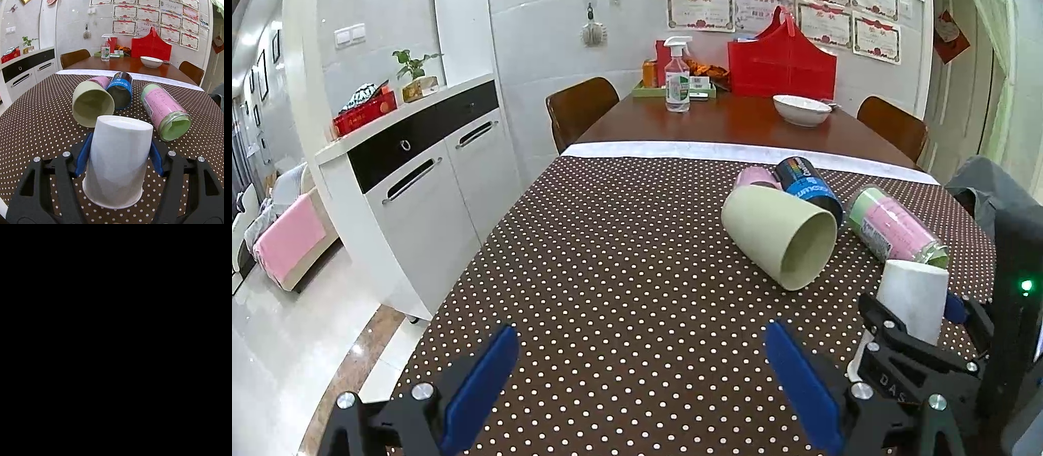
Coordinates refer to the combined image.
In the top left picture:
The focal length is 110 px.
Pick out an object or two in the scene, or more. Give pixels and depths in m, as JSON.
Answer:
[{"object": "blue can", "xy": [121, 93], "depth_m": 0.240}, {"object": "pink cup", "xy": [101, 81], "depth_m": 0.261}, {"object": "dotted tablecloth", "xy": [32, 124], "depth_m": 0.208}, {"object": "white paper cup", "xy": [118, 158], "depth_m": 0.076}, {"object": "pink-and-green jar", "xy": [166, 110], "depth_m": 0.167}, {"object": "pale green cup", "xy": [92, 103], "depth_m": 0.245}]

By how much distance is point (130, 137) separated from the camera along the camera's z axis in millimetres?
76

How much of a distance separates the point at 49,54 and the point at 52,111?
136.7 cm

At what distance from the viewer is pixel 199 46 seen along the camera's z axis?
80.0 cm

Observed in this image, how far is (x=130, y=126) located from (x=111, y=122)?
1.5 centimetres

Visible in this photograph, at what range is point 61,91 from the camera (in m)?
0.333

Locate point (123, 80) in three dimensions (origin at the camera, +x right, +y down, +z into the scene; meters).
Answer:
(0.026, -0.076, 0.250)

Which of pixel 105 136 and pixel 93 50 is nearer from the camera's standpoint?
pixel 105 136

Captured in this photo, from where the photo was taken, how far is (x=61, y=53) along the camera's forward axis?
1235 mm

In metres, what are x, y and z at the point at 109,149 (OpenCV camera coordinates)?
(-0.002, 0.028, 0.078)

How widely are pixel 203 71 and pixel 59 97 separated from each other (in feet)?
3.235

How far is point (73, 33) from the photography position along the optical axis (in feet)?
3.401

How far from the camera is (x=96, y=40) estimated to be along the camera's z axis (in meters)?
1.068

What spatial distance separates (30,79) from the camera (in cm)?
91.9

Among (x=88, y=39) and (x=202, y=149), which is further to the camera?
(x=88, y=39)

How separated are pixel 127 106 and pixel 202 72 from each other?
79.9 centimetres

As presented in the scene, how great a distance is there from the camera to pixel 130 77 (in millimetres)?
306

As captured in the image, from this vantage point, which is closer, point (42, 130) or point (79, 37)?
point (42, 130)
